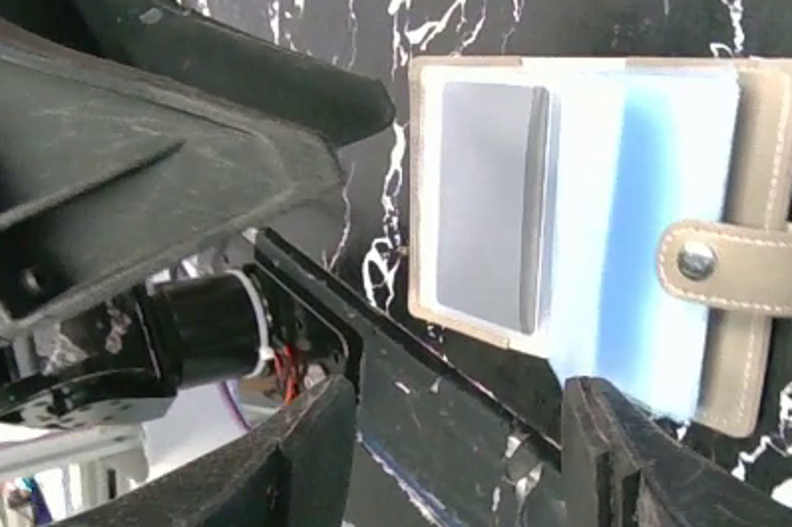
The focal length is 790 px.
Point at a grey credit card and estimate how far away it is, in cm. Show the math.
Location: (494, 126)
Edges: (491, 322), (496, 83)
Size in the image = √((496 - 491)² + (322 - 83)²) = 239 px
Physical size ≈ 8.4 cm
Depth = focal length · physical size / size in the image = 790 · 8.4 / 239 = 27.8 cm
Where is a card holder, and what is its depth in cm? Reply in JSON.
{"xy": [747, 265], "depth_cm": 19.1}
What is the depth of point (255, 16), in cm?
42.6
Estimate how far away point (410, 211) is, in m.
0.341
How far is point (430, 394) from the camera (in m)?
0.356
